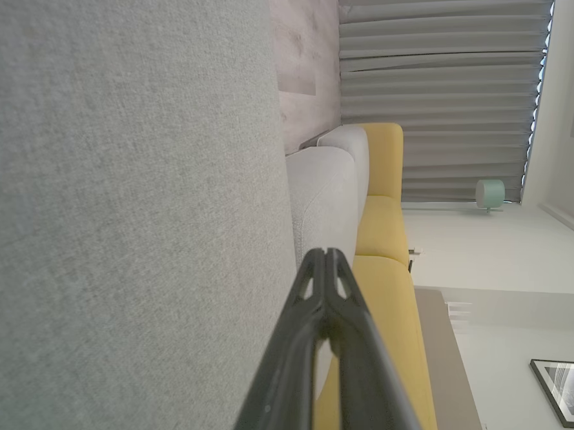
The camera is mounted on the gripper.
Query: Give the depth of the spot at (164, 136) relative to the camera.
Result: 17 cm.
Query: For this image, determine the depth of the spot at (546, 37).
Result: 278 cm.
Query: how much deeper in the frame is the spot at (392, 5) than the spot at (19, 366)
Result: 298 cm.
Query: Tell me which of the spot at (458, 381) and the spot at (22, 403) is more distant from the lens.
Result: The spot at (458, 381).
